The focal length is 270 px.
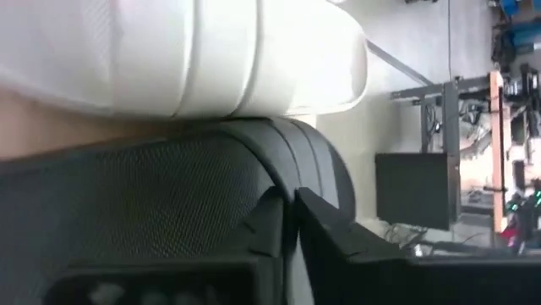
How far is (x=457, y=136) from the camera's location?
2.326m

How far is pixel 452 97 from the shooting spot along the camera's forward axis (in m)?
2.376

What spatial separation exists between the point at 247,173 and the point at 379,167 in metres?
2.520

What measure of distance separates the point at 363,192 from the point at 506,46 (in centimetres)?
500.9

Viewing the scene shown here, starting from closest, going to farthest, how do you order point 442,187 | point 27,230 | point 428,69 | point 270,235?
point 270,235
point 27,230
point 442,187
point 428,69

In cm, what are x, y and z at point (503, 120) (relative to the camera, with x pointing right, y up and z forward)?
(183.6, 23.3, 213.8)

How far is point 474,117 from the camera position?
2.382 metres

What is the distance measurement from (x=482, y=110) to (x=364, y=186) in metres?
1.194

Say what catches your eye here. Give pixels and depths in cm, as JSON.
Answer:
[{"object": "grey slide", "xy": [161, 195], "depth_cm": 10.5}]

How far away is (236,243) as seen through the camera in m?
0.065

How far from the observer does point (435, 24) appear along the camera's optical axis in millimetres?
3537

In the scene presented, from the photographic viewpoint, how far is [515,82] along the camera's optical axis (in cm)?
225.2

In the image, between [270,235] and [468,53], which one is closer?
[270,235]

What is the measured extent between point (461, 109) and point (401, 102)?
53.9cm

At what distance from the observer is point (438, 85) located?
247.8 centimetres

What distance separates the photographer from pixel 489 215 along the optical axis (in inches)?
86.69

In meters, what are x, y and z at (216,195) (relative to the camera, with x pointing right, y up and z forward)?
(-0.020, -0.017, 0.106)

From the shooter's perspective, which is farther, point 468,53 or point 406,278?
point 468,53
